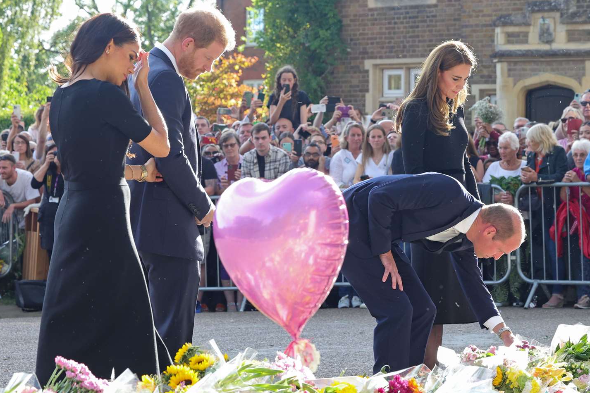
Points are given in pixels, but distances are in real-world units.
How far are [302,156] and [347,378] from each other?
7.53m

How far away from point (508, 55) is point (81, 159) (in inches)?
756

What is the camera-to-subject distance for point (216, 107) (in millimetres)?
30191

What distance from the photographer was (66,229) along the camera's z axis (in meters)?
3.84

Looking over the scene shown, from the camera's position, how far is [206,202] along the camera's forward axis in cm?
448

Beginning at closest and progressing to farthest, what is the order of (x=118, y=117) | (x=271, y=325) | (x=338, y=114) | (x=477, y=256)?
(x=118, y=117) < (x=477, y=256) < (x=271, y=325) < (x=338, y=114)

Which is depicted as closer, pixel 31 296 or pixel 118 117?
pixel 118 117

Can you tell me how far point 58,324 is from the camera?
3827 millimetres

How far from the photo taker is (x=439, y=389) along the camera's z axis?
383cm

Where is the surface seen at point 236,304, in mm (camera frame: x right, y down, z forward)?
(-637, 1180, 10296)

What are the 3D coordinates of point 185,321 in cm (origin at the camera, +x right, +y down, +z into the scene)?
(-52, 59, 443)

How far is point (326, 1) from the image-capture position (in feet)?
78.7

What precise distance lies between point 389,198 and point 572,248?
5.82 metres

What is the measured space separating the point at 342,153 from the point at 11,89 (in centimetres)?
2790

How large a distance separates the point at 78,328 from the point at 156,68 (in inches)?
52.7

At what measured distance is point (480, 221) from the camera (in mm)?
4484

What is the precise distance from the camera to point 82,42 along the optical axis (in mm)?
3922

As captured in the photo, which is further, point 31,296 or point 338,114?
point 338,114

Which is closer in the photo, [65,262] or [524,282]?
[65,262]

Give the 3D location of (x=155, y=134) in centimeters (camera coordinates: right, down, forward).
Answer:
(-59, -26, 397)

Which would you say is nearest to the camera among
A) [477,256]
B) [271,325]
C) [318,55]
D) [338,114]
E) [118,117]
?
[118,117]

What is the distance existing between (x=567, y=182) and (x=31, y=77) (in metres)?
41.0

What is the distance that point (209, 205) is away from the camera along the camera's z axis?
449 centimetres
